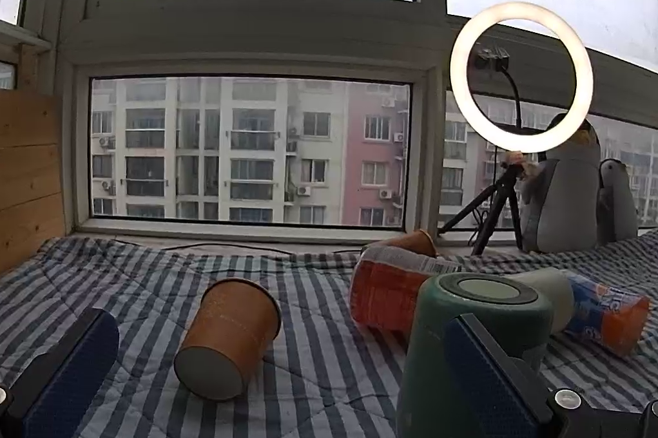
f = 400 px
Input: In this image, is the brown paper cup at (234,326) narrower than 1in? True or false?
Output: false
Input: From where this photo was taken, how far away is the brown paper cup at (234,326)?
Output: 10.9in
